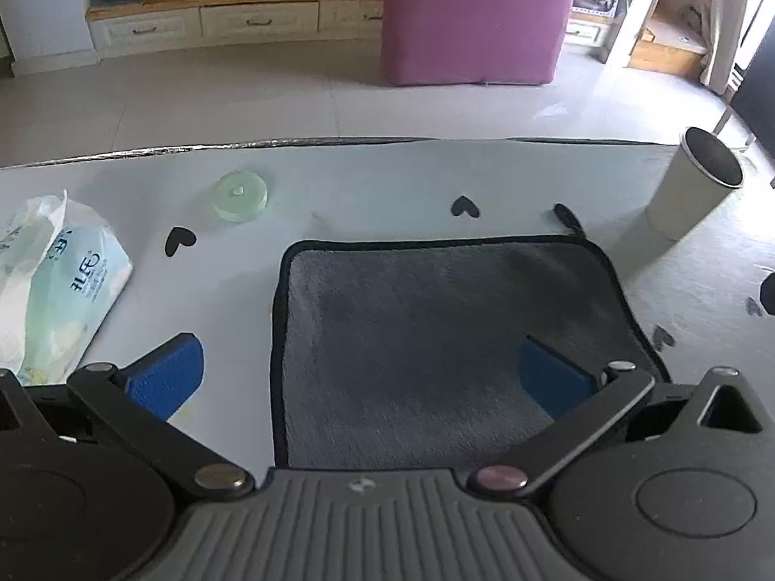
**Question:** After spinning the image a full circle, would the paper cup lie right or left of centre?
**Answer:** right

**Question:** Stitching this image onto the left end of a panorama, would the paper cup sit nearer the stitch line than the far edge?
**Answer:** yes

